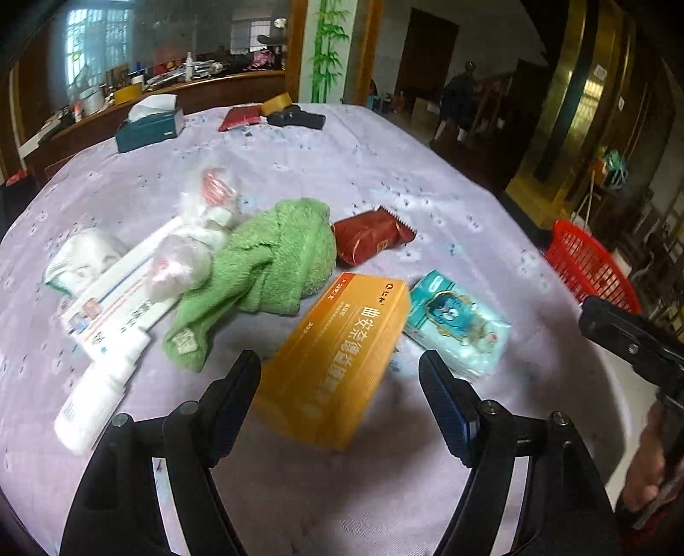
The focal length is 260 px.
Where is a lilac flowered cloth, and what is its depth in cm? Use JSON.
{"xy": [325, 154], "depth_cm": 34.9}
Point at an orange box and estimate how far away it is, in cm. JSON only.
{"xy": [338, 359], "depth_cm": 12.5}
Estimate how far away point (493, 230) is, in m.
0.265
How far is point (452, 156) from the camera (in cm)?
246.8
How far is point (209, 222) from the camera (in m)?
0.138
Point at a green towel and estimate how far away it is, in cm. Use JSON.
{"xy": [265, 265], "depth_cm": 14.6}
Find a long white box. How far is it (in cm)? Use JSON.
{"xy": [116, 300], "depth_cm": 11.9}
